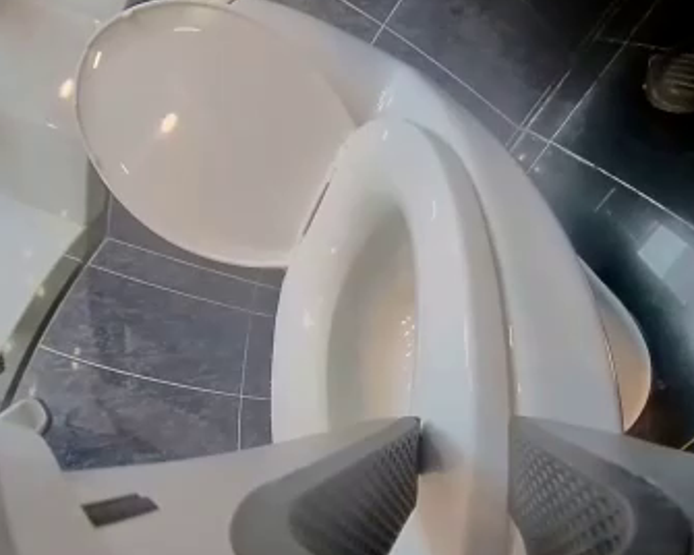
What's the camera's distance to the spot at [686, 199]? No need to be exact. 27 cm.
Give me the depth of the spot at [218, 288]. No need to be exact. 83 cm.
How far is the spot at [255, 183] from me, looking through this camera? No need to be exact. 46 cm.
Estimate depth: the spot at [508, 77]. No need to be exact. 56 cm.
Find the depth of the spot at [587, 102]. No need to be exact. 47 cm.
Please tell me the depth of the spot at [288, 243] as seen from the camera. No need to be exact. 49 cm.
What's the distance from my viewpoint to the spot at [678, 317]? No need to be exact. 26 cm.
